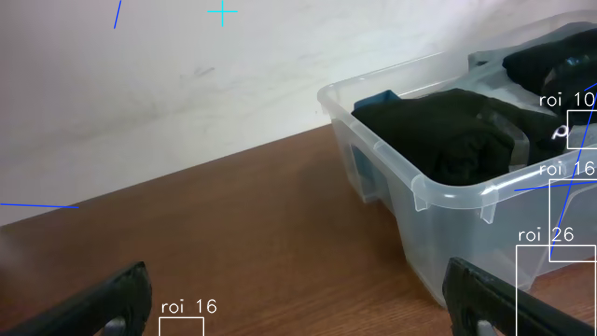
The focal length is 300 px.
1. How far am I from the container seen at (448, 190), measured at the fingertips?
roughly 11.7cm
